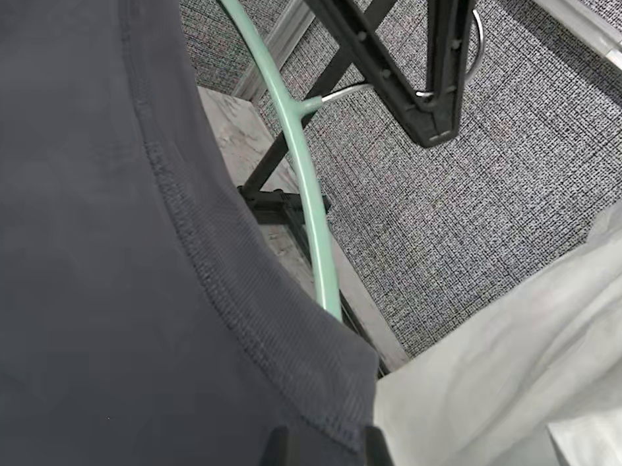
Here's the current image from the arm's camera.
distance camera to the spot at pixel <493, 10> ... 66.4 centimeters
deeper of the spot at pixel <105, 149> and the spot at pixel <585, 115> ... the spot at pixel <585, 115>
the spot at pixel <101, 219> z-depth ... 13.2 centimeters
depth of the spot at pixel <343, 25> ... 13.3 centimeters
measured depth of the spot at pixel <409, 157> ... 75.2 centimeters
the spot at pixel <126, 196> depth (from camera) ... 13.2 centimeters
